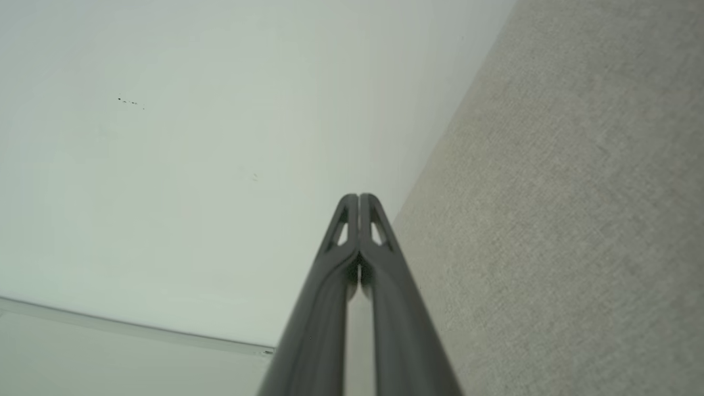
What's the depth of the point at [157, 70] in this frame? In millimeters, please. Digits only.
537

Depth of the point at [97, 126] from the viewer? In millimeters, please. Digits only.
594

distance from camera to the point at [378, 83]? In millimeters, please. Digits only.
547

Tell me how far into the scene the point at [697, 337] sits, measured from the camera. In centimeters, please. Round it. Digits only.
11

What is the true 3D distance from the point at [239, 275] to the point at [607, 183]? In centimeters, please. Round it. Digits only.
80

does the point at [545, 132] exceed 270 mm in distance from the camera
No

